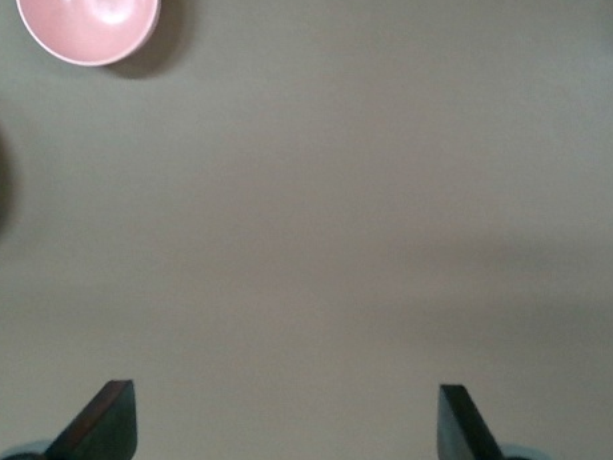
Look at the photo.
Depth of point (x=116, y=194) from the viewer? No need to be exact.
22 inches.
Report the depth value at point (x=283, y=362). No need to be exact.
23 inches.
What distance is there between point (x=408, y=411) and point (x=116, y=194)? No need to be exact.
16 inches.
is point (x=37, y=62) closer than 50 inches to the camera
Yes.
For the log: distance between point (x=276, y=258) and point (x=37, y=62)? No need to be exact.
13 inches.
